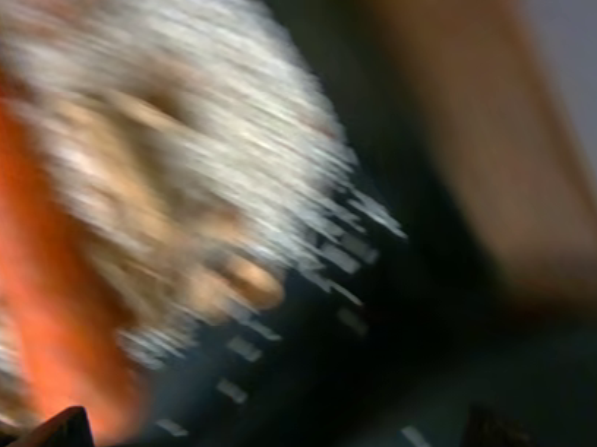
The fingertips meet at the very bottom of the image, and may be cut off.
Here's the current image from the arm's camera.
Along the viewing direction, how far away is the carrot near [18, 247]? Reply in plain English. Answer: The distance between the lens and the carrot near [18, 247] is 140 mm.
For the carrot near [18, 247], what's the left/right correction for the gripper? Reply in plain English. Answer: Relative to the jaws, the side-to-side position of the carrot near [18, 247] is 77 mm left.
